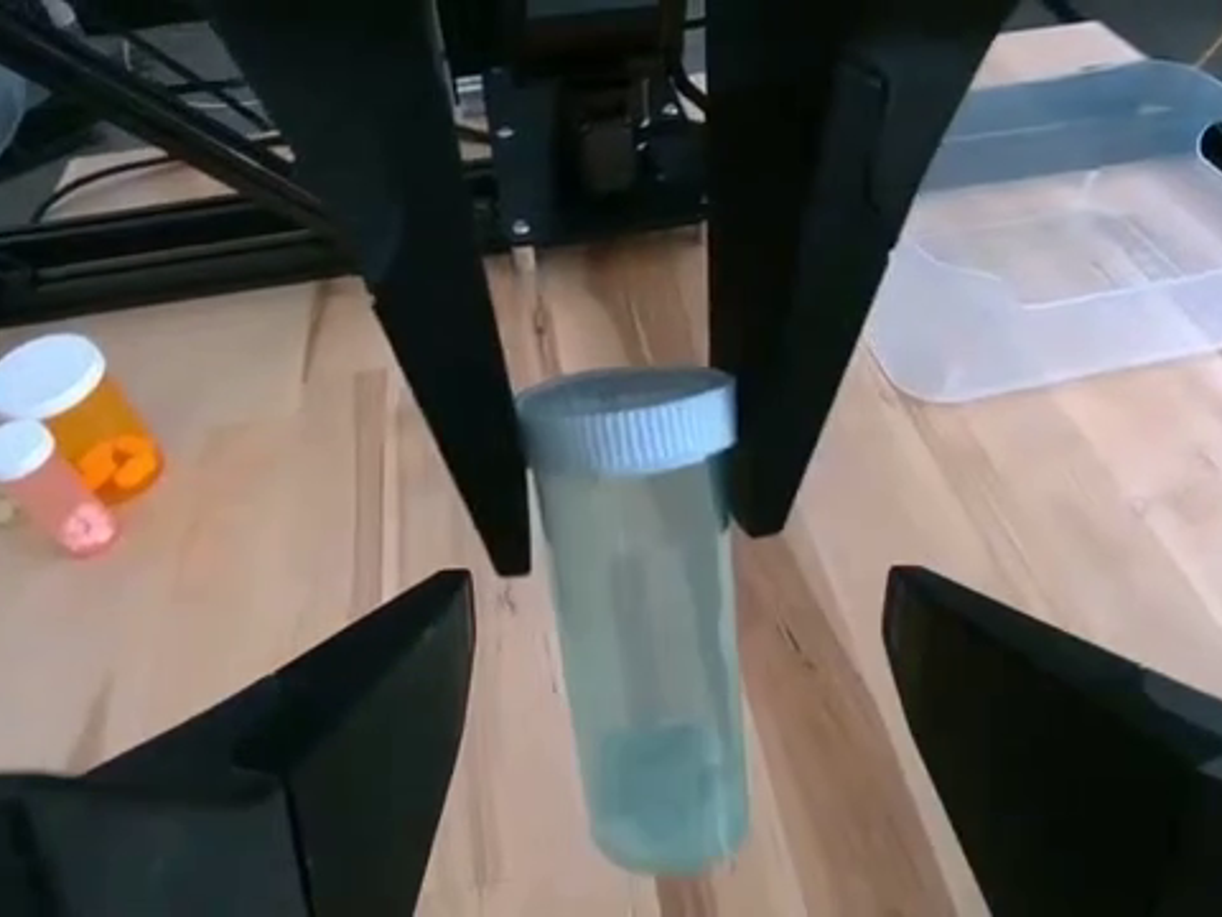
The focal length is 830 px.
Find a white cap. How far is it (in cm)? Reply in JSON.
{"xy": [614, 421], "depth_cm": 8.9}
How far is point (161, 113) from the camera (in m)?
0.391
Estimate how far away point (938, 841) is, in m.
0.258
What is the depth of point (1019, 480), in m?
0.347
